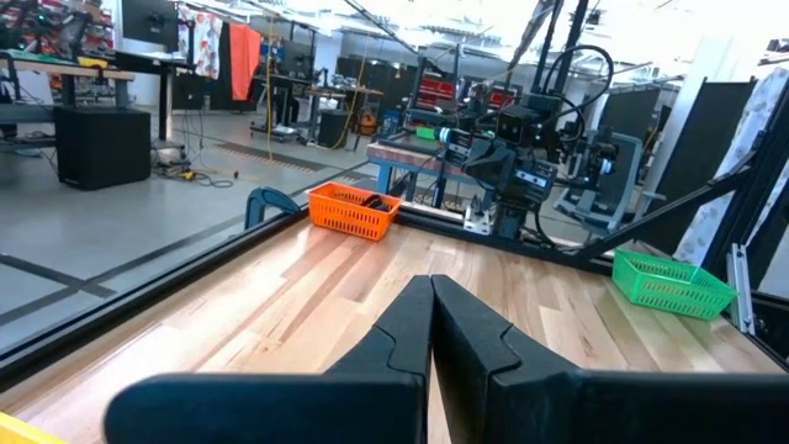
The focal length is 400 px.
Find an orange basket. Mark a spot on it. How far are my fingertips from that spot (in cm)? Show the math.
Where the fingertips would meet: at (434, 295), depth: about 11.0 cm
Orange basket: at (338, 213), depth: about 67.3 cm
Forward = object depth - fingertip depth = 67.3 - 11.0 = 56.3 cm
Right of the fingertips: about -10.9 cm
Down from the fingertips: about -3.8 cm
Distance = sqrt(forward^2 + right^2 + down^2) = sqrt(56.3^2 + (-10.9)^2 + (-3.8)^2) = 57.5 cm
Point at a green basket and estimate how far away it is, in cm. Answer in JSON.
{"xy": [670, 285], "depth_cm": 60.8}
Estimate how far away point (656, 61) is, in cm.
414.8
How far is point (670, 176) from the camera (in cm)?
353.2
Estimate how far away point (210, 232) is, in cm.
266.3
